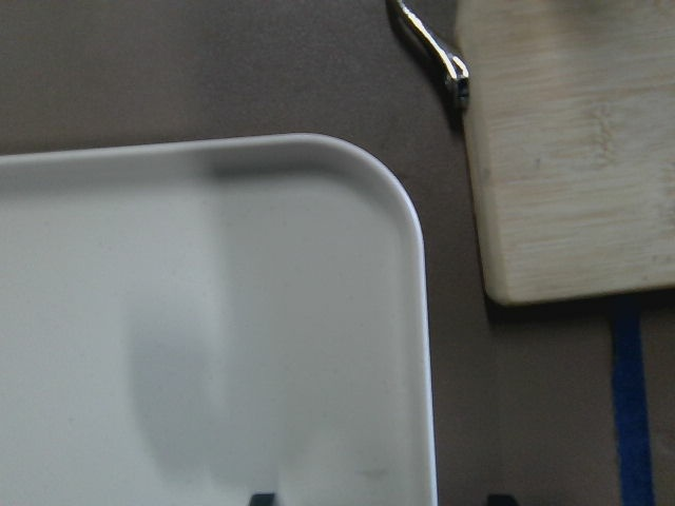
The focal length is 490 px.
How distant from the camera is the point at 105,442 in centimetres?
15.5

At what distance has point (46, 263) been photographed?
0.154 metres

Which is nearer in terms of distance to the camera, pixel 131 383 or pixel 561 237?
pixel 561 237

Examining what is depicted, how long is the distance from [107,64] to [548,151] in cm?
13.5

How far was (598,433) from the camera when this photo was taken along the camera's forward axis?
148 millimetres

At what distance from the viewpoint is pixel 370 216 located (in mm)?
148

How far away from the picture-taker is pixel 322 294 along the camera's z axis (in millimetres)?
150

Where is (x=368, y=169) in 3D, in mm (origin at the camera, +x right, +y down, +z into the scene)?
(9, -25, 147)

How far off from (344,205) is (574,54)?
0.075m

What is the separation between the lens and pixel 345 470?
15.1cm

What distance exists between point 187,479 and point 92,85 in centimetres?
12.8

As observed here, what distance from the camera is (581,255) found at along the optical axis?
13.3cm

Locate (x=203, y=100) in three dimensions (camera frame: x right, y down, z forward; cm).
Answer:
(-4.2, -4.7, 15.2)

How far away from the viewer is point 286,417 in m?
0.152

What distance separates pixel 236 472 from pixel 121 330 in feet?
0.189

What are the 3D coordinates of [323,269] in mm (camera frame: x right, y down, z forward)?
(-5, 6, 150)

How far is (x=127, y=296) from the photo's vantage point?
15.3 centimetres

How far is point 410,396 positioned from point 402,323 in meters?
0.023

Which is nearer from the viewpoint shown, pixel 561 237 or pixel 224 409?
pixel 561 237
